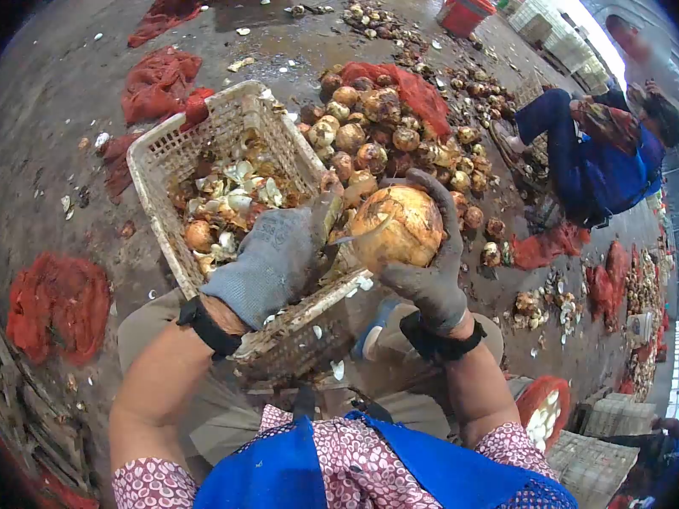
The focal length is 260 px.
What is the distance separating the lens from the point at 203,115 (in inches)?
18.92

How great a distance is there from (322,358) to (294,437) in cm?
48.9

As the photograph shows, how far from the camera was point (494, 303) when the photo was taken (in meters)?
0.863

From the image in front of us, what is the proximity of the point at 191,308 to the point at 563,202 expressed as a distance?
160.8cm

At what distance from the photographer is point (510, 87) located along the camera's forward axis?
3.459 ft

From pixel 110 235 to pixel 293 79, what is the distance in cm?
84.9

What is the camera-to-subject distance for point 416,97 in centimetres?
74.6

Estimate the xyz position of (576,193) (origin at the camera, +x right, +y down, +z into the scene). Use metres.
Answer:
(1.351, -0.352, 0.988)

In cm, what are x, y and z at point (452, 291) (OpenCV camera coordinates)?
(11.1, 3.7, 23.9)

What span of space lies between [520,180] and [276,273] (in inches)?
49.16

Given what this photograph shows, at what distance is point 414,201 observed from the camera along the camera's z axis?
0.210 meters

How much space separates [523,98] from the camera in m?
0.943

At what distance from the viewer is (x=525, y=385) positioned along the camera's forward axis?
551 millimetres

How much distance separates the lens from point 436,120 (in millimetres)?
779

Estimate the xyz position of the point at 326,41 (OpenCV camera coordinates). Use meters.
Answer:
(-0.067, -0.965, 0.885)

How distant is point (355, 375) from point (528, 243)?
2.991ft

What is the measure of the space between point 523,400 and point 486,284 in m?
0.481

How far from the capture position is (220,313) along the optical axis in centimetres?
21.0
